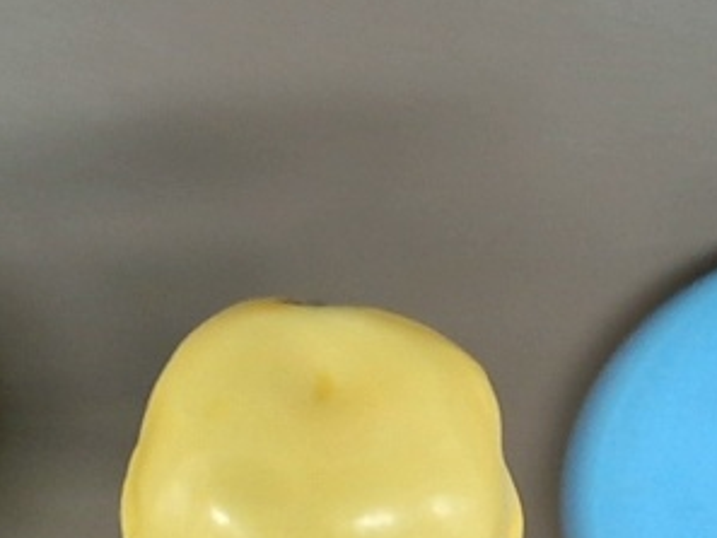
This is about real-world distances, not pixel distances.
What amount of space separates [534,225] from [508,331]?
4.2 centimetres

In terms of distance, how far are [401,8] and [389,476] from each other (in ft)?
0.72

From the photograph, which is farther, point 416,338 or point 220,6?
point 220,6

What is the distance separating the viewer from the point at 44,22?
13.55 inches

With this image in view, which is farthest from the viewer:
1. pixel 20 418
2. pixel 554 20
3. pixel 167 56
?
pixel 20 418

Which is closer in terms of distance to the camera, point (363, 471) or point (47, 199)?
point (363, 471)

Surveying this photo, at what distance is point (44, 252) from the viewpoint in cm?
36.7

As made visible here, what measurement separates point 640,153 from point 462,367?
0.637 ft

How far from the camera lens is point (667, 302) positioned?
0.34 m

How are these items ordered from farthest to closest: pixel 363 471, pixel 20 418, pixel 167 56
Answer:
1. pixel 20 418
2. pixel 167 56
3. pixel 363 471

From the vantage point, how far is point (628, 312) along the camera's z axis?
1.112ft

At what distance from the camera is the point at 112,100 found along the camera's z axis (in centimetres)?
34.8

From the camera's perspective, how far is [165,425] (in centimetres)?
15.3

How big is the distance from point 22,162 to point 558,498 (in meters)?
0.24

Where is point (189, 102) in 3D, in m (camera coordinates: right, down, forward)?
(-0.062, -0.061, 0.344)

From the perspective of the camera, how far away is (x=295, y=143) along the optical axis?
0.34 metres

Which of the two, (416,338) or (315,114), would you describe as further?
(315,114)

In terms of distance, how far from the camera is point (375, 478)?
14.2cm

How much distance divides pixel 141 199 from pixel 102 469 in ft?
0.38

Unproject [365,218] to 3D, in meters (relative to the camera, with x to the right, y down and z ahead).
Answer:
(0.003, -0.019, 0.346)

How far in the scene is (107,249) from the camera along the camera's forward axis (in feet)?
1.19

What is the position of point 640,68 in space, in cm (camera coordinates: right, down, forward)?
(9.8, -6.9, 31.8)
